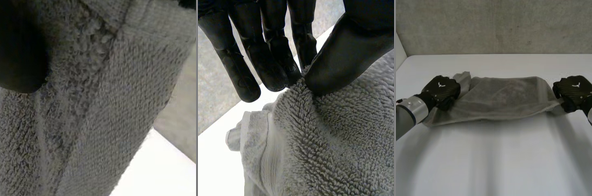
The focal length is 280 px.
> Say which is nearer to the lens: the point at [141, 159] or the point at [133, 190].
That would be the point at [133, 190].
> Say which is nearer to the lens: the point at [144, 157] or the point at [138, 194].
That would be the point at [138, 194].
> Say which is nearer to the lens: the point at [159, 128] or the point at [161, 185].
That would be the point at [161, 185].
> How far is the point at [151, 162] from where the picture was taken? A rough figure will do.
I'd estimate 489mm.
